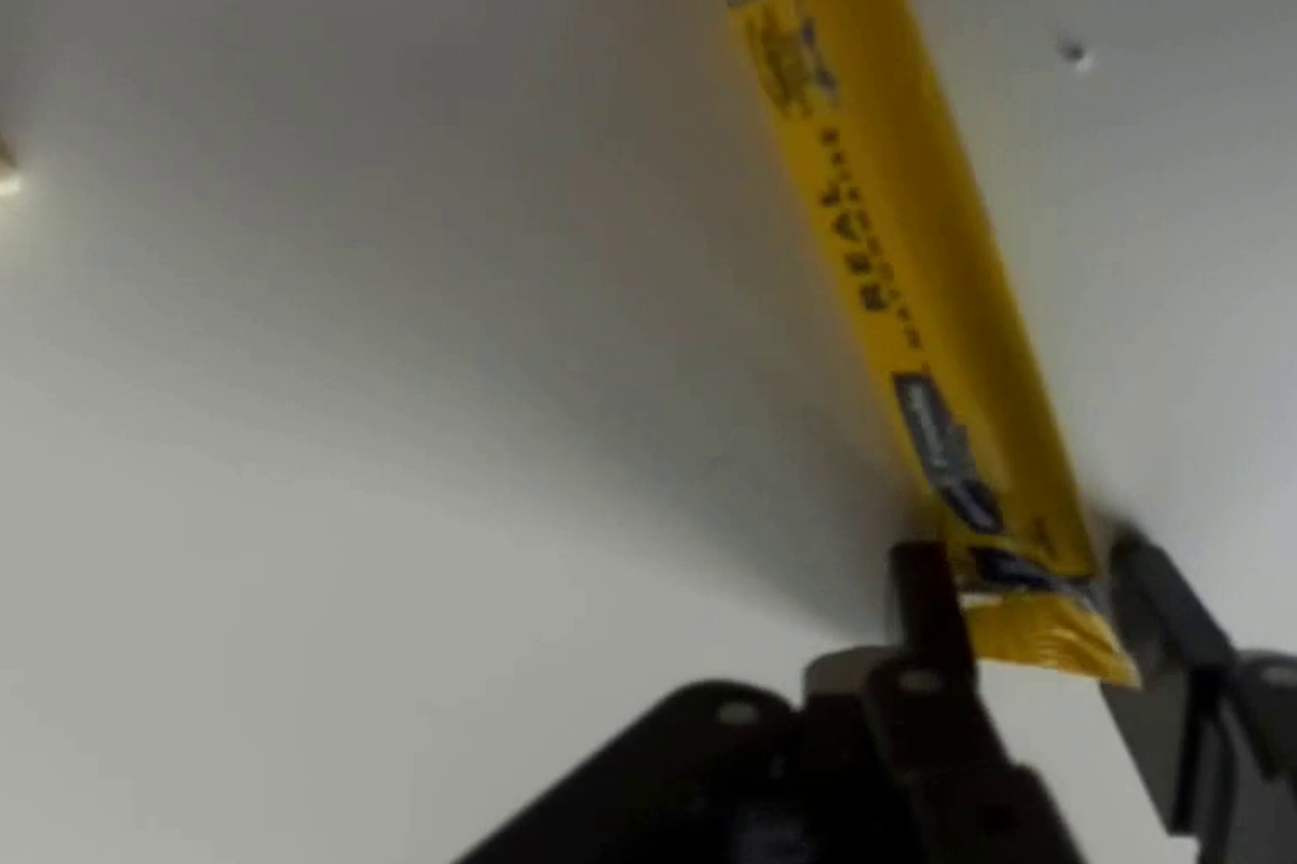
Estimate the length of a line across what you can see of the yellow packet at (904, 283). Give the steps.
Actual size ~ 1.9 cm
Edge pixels: (843, 305), (999, 250)
Size in the image = sqrt((999 - 843)**2 + (305 - 250)**2) = 165 px
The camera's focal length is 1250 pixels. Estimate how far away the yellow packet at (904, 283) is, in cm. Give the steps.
Distance from the camera = focal length * actual size / size in the image = 1250 * 1.9 / 165 = 14.4 cm
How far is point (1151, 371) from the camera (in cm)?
15.9
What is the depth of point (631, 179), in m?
0.153
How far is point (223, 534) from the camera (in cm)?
17.5
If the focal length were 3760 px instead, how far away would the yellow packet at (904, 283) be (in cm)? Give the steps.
Distance from the camera = focal length * actual size / size in the image = 3760 * 1.9 / 165 = 43.3 cm
